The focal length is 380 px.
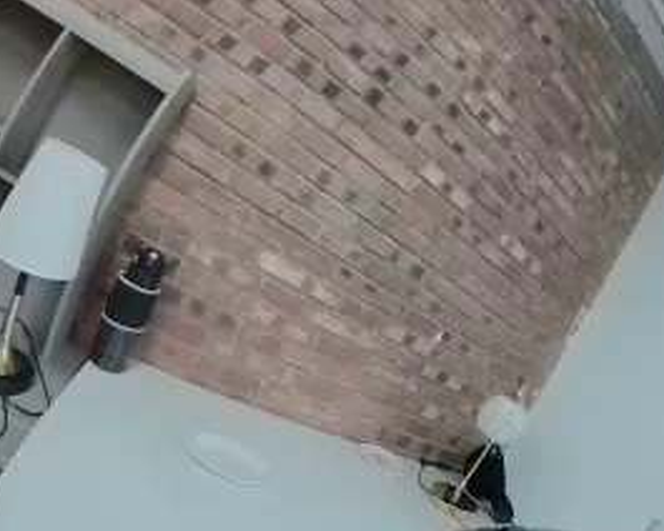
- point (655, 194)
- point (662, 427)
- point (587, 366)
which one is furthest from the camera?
point (655, 194)

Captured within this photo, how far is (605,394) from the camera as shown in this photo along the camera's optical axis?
0.977 metres

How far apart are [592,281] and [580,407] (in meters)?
0.497

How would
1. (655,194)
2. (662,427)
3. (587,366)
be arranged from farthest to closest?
(655,194), (587,366), (662,427)

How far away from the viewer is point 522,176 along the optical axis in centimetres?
107.6

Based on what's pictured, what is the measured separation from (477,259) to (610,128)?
0.749m

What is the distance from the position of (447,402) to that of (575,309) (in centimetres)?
61.6

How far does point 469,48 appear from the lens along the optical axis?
0.987 m

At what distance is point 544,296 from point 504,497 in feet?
2.307

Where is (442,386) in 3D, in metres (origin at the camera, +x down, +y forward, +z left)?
(0.376, 1.110, -0.326)

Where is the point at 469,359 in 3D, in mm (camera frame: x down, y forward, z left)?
(292, 1117, -420)

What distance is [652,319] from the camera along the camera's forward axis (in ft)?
3.162

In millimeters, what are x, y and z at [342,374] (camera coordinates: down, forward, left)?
(292, 1034, -17)

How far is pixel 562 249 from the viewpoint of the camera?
1.145m

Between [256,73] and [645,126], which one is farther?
[645,126]

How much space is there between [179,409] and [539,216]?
112.9 centimetres

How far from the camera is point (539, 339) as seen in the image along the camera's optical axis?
1.175 metres

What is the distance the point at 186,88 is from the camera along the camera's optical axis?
79.8cm

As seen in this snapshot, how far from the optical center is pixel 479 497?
36.36 inches

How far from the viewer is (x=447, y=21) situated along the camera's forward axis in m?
0.965

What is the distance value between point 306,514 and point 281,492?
0.224 feet

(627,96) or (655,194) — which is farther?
(655,194)

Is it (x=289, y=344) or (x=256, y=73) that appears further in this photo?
(x=289, y=344)
